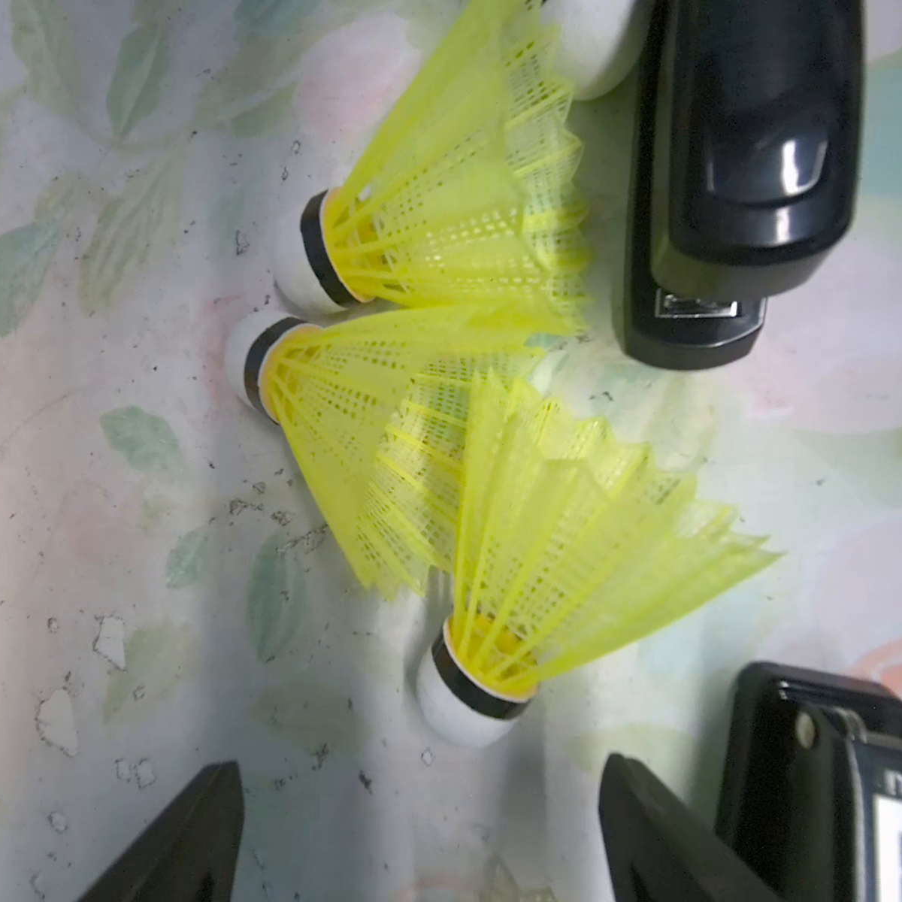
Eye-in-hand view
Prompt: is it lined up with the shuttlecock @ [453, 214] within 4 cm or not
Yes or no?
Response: No.

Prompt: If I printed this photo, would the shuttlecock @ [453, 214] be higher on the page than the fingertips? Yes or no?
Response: Yes.

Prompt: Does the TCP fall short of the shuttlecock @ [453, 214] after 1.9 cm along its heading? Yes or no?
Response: Yes.

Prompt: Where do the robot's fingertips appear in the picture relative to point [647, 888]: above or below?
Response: Above.

